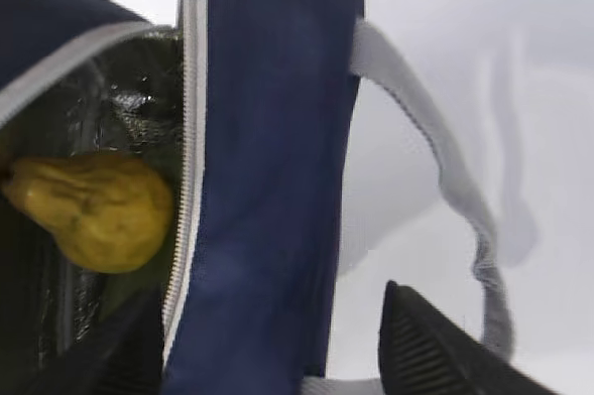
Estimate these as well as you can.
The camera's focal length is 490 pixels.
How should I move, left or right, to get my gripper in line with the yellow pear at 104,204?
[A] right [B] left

B

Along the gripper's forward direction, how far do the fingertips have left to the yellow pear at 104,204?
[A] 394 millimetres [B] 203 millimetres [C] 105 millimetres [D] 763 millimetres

C

